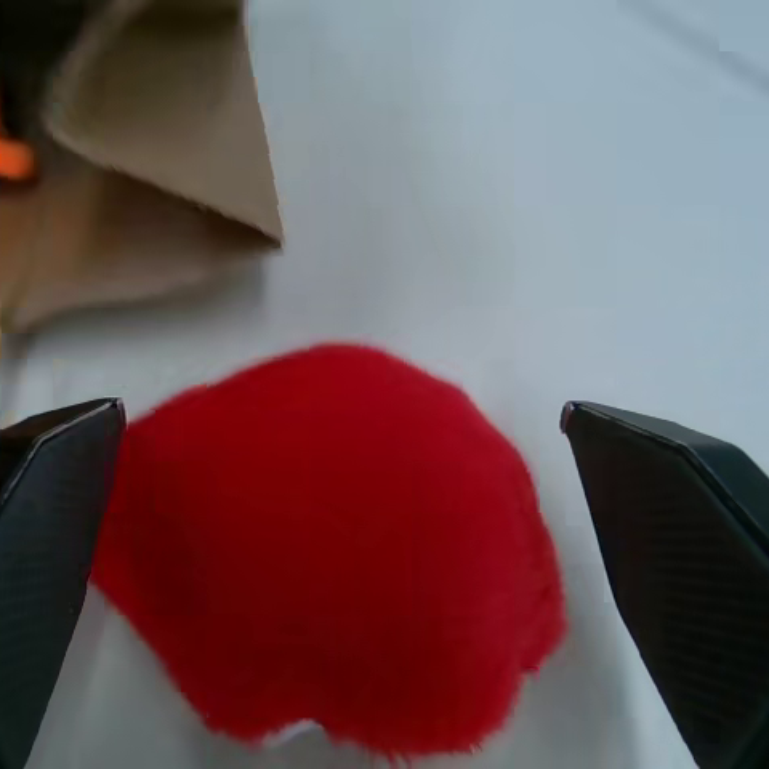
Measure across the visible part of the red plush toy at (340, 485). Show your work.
Real size ≈ 6.0 cm
Opposite edges: (316, 722), (355, 346)
Apparent size = sqrt((355 - 316)^2 + (722 - 346)^2) = 378 px
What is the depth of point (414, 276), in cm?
15.9
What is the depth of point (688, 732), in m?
0.069
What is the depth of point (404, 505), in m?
0.088
